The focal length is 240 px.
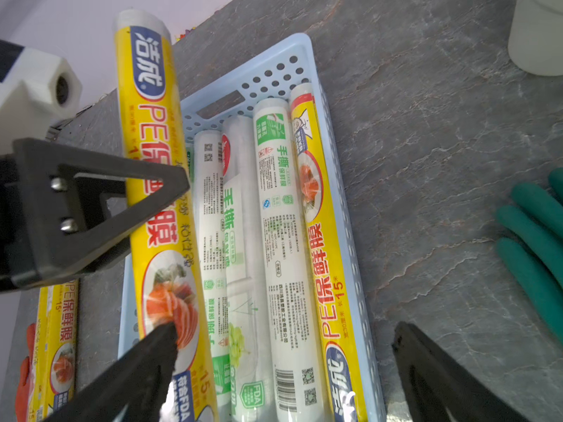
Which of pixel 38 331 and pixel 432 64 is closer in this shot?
pixel 432 64

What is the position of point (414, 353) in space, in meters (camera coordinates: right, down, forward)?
(0.047, 0.046, 0.084)

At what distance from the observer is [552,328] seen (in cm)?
16.1

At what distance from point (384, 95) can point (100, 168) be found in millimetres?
264

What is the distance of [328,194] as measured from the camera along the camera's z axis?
0.222 metres

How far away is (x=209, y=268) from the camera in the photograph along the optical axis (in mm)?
262

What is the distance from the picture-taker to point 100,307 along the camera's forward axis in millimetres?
418

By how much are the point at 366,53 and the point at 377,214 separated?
18.1 cm

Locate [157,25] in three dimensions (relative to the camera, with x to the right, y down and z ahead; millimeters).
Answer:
(-91, -127, 172)

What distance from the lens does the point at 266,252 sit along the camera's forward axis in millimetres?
232

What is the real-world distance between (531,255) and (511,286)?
1.08 inches

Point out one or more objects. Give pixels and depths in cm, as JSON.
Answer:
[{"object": "yellow plastic wrap", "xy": [162, 234], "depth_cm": 14.3}, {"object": "white plastic wrap", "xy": [277, 234], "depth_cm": 22.8}]

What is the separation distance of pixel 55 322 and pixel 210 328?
35.8cm

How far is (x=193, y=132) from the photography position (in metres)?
0.321

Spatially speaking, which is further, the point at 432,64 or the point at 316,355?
the point at 432,64

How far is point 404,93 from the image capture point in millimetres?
247

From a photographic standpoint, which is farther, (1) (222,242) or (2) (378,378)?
(1) (222,242)

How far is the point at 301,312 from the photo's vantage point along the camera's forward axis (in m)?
0.209
